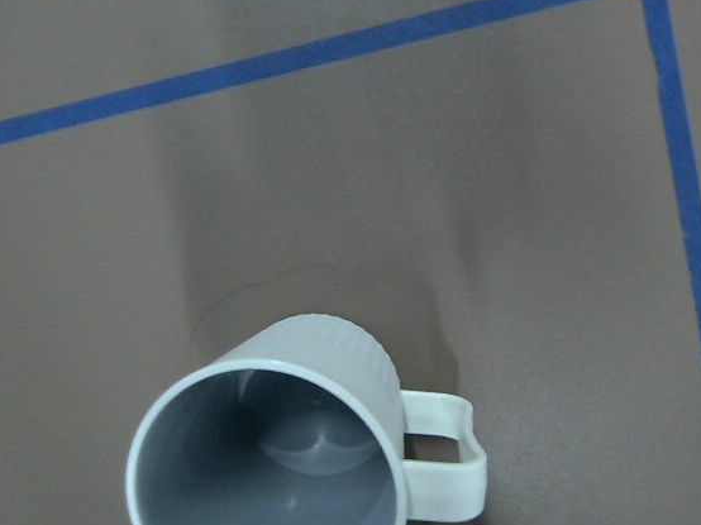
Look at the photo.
How far off is the spot at (x=556, y=115) from whoever took this picture?
24.6 cm

How far back from the lens is the spot at (x=13, y=382)?
28.4 cm

I'd like the distance from the camera to the spot at (x=123, y=382).
27.8 cm

Estimate how far from the lens the spot at (x=540, y=75) is.
24.5 cm

Work out how far the spot at (x=6, y=253) is from the camera's viewpoint.
27.9 cm

How far off is the spot at (x=556, y=115) from the spot at (x=123, y=382)?
23.0 cm

